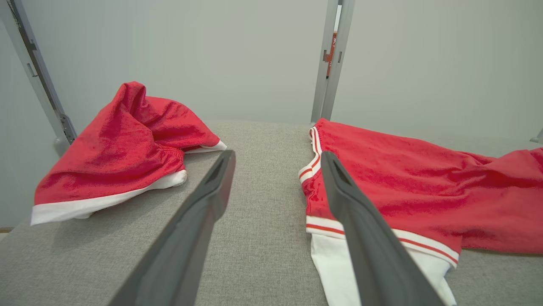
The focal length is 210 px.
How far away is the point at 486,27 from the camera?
25.09 inches

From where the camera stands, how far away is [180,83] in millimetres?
736

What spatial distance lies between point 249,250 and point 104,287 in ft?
0.435

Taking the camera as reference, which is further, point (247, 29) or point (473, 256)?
point (247, 29)

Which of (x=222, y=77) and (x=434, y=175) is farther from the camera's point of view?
(x=222, y=77)

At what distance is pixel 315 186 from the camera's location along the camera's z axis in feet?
0.830

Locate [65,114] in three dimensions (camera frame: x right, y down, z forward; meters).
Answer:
(-0.816, -0.124, 0.787)

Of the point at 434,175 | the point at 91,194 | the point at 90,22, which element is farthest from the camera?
the point at 90,22

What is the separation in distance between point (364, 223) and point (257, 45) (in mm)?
710

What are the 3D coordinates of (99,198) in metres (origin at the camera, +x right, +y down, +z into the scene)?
(-0.174, 0.053, 0.204)

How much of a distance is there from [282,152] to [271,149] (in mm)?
21

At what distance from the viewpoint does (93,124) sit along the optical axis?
0.701 feet

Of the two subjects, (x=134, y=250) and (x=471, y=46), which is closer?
(x=134, y=250)

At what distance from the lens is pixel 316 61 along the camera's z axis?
2.305ft

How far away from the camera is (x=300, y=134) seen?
1.388 ft

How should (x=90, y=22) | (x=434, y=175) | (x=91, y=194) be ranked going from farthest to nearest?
1. (x=90, y=22)
2. (x=434, y=175)
3. (x=91, y=194)

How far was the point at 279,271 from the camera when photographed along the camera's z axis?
0.194 meters

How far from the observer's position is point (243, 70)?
2.347ft

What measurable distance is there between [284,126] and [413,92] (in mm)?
591

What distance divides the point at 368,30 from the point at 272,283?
0.748m

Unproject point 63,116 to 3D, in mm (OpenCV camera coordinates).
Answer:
(-828, -120, 792)

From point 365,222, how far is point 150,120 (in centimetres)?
28.9

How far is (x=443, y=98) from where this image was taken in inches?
29.89
